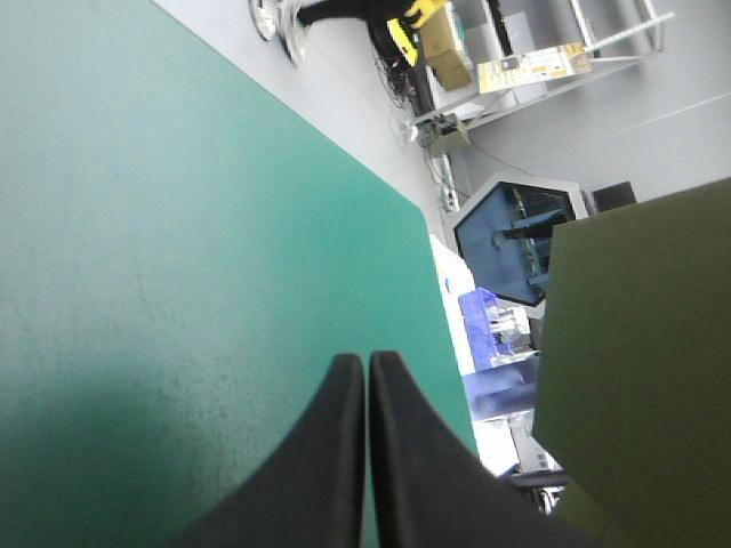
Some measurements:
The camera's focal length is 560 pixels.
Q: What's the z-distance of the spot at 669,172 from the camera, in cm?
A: I'd say 377.9 cm.
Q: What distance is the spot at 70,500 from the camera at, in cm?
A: Approximately 28.9 cm.
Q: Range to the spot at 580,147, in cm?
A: The spot at 580,147 sits about 406.2 cm away.
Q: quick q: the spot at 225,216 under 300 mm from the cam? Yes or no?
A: No
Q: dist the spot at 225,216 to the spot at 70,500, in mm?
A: Close to 246 mm.
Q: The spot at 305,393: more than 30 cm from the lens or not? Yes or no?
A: Yes
